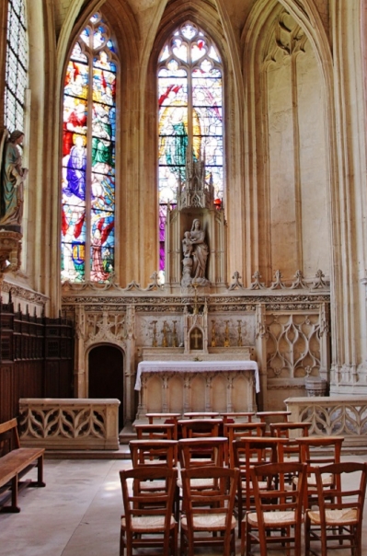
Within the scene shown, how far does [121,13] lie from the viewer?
21317 mm

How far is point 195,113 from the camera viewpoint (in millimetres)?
21977

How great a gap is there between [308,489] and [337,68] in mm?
12410

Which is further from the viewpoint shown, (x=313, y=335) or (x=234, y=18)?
(x=234, y=18)

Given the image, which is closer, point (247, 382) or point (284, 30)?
point (247, 382)

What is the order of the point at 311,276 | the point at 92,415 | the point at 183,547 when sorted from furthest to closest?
the point at 311,276 → the point at 92,415 → the point at 183,547

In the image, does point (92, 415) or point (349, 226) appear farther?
point (349, 226)

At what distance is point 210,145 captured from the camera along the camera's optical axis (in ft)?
71.7

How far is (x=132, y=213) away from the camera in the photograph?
20901 millimetres

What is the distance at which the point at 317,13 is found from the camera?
1761cm

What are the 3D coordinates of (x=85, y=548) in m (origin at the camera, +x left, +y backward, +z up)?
(0.87, -7.35, -2.39)

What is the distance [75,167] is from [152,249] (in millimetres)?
2937

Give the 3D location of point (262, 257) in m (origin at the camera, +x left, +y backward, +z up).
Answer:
(-2.08, -20.81, 0.55)

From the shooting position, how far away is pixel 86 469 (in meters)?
11.9

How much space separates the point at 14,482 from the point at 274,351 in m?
9.11

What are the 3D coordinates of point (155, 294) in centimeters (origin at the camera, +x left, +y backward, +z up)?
(59, -1729, -34)

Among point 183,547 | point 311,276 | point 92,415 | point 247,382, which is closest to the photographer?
point 183,547

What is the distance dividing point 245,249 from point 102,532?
1342cm

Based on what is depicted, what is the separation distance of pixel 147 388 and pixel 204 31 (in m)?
11.3

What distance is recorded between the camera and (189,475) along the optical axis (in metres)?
5.70

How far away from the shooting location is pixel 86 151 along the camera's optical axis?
803 inches

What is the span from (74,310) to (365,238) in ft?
20.8

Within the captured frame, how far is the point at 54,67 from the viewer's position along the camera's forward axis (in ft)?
58.0
